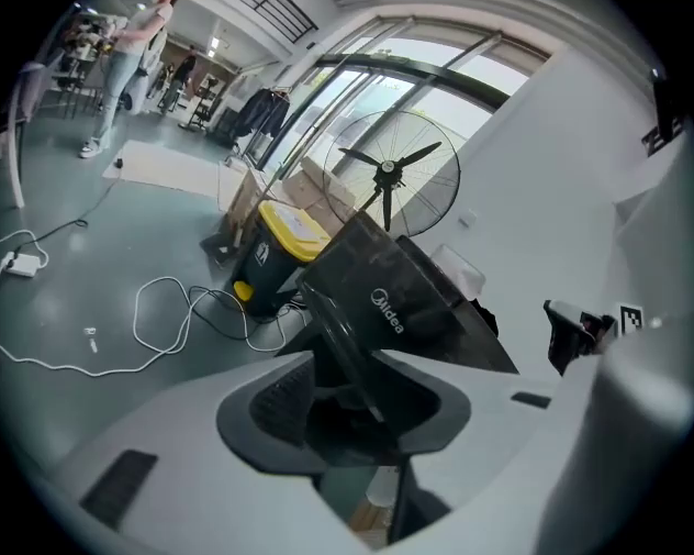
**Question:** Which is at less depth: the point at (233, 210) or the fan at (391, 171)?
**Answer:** the fan at (391, 171)

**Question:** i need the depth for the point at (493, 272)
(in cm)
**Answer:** 84.2 centimeters or so.

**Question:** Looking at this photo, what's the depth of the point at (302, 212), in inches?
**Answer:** Approximately 35.6 inches.

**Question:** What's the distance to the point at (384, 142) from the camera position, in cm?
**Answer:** Somewhere near 137.0 centimeters.

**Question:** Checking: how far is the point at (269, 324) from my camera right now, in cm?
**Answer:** 95.9 centimeters or so.

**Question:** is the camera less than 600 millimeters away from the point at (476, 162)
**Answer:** no

